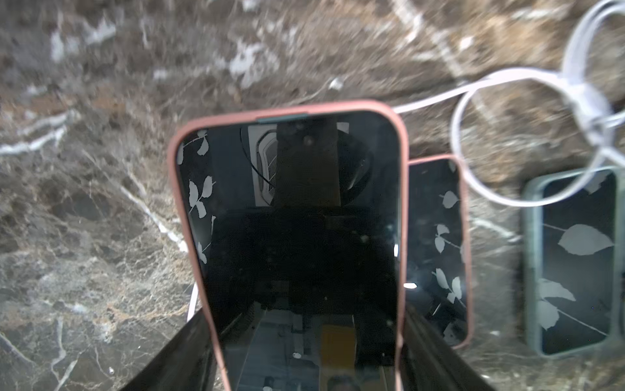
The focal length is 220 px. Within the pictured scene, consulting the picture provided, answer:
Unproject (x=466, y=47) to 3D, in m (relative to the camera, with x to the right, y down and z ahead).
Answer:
(0.117, -0.097, 0.160)

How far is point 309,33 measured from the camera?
15.0 cm

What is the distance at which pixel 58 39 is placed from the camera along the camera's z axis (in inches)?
5.47

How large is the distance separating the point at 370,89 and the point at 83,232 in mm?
225

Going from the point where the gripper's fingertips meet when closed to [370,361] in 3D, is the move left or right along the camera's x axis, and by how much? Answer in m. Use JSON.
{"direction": "right", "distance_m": 0.022}

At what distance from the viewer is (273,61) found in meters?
0.151

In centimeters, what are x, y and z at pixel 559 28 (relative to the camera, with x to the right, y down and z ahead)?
(18.9, -11.3, 16.3)

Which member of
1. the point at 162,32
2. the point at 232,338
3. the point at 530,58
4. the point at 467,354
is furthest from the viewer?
the point at 467,354

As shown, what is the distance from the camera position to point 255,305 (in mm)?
77

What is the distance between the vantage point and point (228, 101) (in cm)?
15.2

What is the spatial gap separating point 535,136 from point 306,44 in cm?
19.0

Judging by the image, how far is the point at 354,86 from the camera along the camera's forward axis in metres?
0.157

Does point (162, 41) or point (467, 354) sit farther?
point (467, 354)

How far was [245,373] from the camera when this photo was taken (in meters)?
0.072

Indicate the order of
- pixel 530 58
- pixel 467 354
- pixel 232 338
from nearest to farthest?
pixel 232 338 < pixel 530 58 < pixel 467 354

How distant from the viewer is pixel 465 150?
0.554ft

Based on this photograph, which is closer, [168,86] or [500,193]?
[168,86]

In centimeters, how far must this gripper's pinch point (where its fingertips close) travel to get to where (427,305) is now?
13.4

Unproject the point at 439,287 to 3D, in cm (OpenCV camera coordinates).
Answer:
(10.8, 7.5, 17.7)

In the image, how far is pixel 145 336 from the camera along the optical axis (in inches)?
6.58

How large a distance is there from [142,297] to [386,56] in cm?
24.3

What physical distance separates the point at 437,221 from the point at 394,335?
123 millimetres

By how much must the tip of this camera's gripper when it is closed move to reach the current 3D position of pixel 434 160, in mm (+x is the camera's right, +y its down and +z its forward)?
(94, -70, 65)

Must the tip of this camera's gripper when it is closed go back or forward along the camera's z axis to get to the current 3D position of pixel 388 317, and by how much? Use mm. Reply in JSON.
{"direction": "back", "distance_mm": 22}

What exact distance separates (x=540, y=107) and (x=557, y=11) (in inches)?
2.52

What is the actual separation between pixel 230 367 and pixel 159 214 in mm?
130
